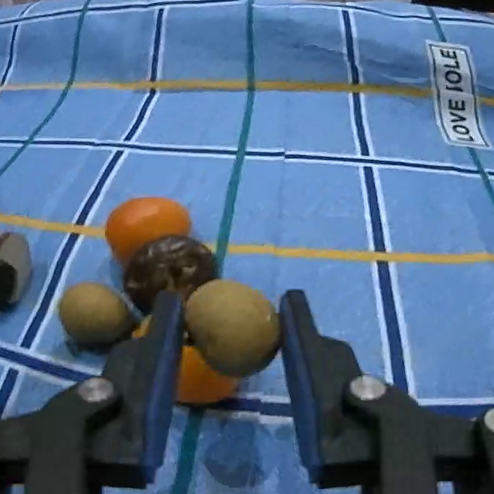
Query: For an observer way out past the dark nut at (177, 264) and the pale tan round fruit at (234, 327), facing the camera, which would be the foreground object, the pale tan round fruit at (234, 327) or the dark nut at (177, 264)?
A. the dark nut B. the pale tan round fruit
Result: A. the dark nut
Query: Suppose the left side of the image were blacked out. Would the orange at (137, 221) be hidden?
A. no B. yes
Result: B. yes
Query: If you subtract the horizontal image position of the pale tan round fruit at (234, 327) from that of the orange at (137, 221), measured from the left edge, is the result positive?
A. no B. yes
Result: A. no
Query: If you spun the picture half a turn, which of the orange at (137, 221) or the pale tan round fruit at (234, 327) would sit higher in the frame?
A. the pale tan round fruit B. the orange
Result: A. the pale tan round fruit
